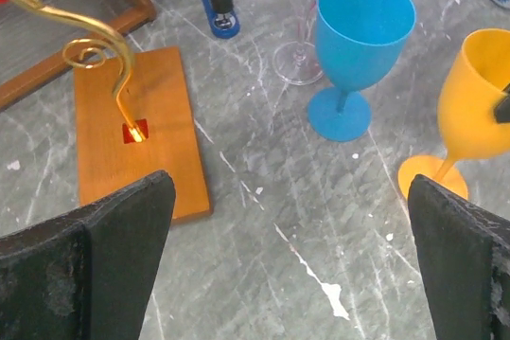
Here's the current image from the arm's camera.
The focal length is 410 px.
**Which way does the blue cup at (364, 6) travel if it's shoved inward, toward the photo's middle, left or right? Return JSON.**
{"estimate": "left"}

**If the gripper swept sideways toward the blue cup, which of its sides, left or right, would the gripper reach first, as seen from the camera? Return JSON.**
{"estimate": "left"}

